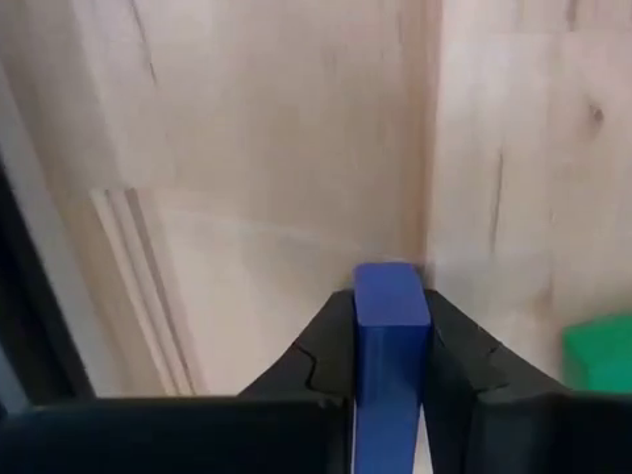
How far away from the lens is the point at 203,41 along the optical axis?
0.081 meters

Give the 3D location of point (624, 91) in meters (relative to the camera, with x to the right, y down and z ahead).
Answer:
(0.061, -0.029, 0.080)

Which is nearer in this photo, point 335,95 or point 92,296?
point 335,95

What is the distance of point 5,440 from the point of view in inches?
1.42

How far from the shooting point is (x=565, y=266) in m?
0.099

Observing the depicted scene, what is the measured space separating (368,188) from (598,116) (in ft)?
0.162

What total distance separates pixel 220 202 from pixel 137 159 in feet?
0.062

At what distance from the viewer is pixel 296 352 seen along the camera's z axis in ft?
0.240

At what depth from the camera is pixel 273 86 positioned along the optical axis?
0.276ft

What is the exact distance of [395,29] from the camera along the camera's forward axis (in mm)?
78

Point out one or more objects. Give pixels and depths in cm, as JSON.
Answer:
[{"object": "blue block", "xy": [390, 314], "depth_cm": 8.1}]

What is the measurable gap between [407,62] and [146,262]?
72mm

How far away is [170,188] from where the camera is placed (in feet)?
0.307

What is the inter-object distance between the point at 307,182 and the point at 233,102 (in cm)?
2.2

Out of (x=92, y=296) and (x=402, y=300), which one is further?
(x=92, y=296)

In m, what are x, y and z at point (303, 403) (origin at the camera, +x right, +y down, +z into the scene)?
(-0.001, 0.014, 0.035)

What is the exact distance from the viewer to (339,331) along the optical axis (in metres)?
0.081
